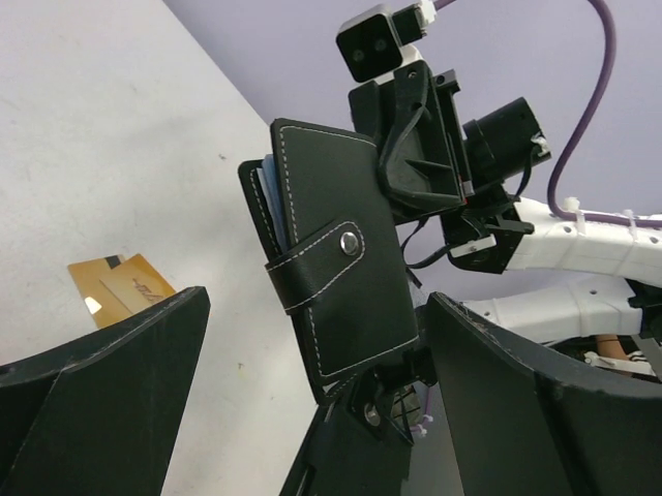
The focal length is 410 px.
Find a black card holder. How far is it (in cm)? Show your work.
Position in the image: (338, 279)
Endpoints: (295, 121), (367, 367)
Apparent size = √((367 − 295)² + (367 − 121)²) = 256 px
Actual size ≈ 10.6 cm
Depth = focal length × actual size ÷ apparent size = 410 × 10.6 ÷ 256 = 17.0 cm
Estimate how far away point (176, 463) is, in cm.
33.1
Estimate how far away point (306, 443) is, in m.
0.446
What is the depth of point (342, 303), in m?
0.166
